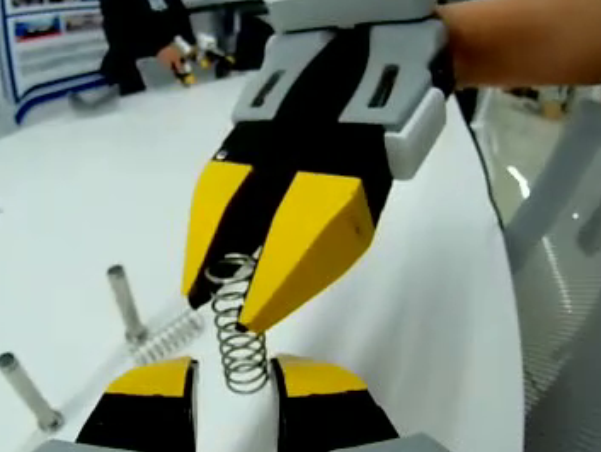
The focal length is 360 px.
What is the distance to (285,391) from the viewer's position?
0.09 m

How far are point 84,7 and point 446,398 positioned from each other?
2.78 metres

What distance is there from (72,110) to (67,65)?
58.42 inches

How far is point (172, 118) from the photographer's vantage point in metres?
0.81

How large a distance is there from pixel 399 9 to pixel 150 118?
2.718 feet

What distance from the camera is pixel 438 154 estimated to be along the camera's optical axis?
546 millimetres

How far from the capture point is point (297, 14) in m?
0.14

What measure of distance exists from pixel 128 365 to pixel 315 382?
0.16 meters

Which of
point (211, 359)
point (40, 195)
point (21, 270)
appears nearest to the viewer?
point (211, 359)

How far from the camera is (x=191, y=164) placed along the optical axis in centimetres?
51.1

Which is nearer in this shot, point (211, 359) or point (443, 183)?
point (211, 359)

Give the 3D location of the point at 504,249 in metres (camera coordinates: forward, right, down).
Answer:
(0.311, 0.200, 0.027)

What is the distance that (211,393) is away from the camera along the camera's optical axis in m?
0.19

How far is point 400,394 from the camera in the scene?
0.19m

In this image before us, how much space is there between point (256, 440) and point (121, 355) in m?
0.10

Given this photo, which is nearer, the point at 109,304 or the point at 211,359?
the point at 211,359

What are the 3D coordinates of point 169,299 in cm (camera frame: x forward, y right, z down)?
(25.6, -9.7, 5.7)

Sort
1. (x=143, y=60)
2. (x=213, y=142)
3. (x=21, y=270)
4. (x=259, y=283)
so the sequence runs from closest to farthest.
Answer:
(x=259, y=283) < (x=21, y=270) < (x=213, y=142) < (x=143, y=60)

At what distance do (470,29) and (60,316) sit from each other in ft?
1.12

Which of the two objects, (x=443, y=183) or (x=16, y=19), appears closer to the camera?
(x=443, y=183)

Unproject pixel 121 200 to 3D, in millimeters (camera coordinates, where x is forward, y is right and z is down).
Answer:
(402, -217, -29)

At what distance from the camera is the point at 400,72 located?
0.377ft

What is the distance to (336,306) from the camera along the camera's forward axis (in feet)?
0.84
